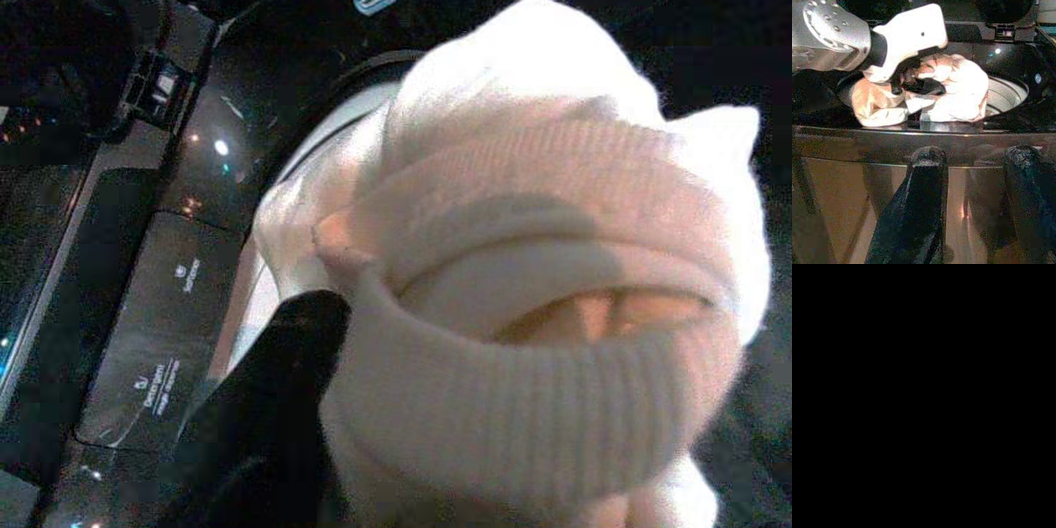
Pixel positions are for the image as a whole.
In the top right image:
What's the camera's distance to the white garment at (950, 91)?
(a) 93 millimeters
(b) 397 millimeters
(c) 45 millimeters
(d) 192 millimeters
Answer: b
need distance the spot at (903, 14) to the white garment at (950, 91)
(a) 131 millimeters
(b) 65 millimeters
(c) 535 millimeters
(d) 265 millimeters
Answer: a
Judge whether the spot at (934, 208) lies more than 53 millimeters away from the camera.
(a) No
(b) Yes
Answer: b
